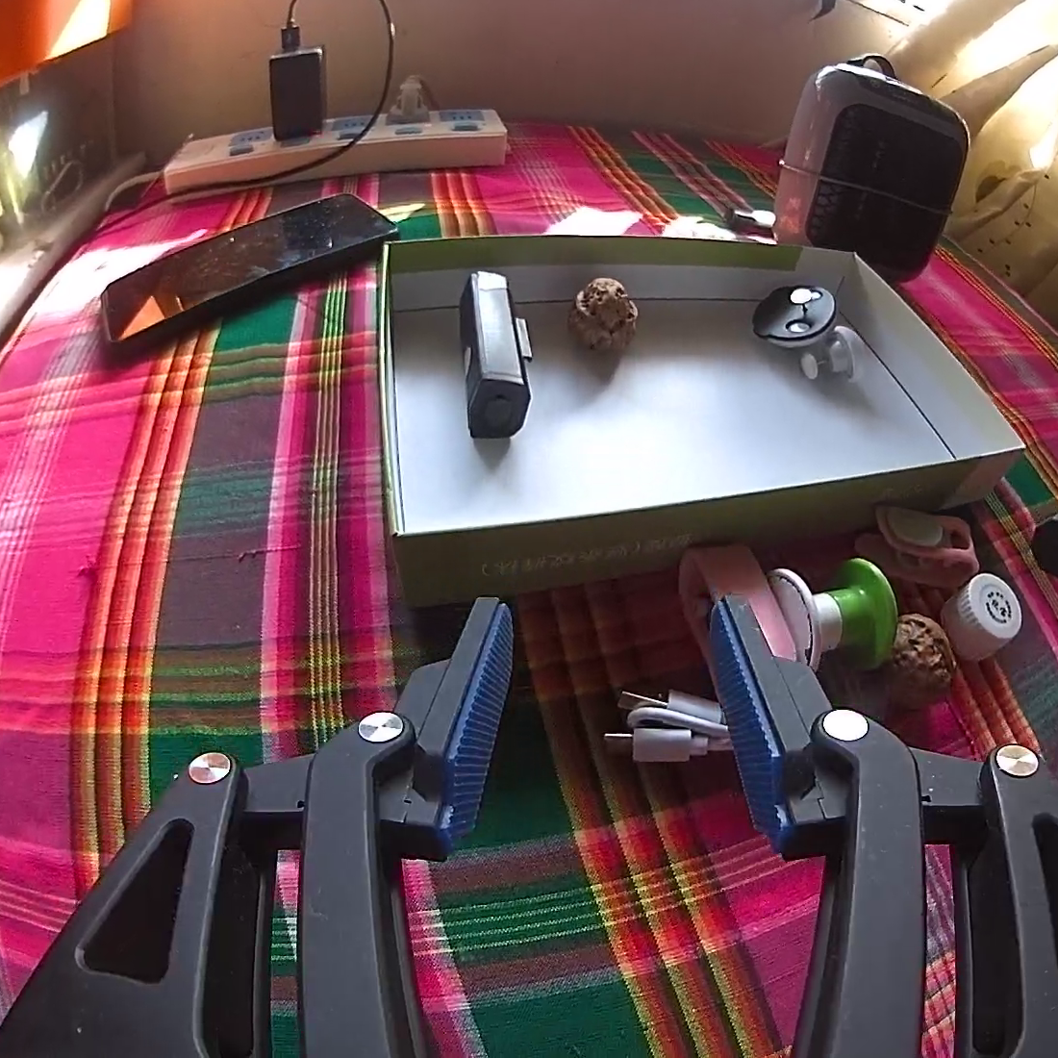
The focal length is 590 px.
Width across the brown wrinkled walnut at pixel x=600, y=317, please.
27 millimetres
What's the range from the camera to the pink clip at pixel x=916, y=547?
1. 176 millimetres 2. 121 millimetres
1
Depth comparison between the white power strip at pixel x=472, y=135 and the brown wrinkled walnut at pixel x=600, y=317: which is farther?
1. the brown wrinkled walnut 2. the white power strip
2
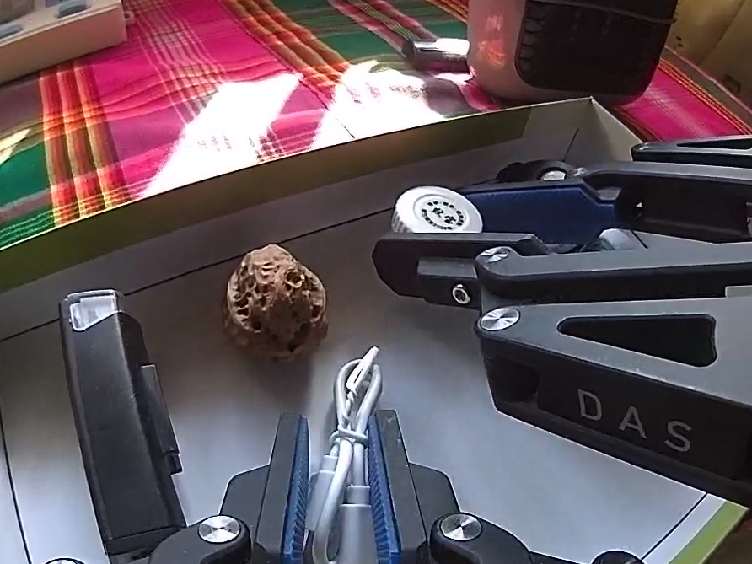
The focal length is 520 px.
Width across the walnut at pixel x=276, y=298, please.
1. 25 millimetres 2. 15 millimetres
1
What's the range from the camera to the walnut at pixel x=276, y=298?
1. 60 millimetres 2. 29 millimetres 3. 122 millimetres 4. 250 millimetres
3
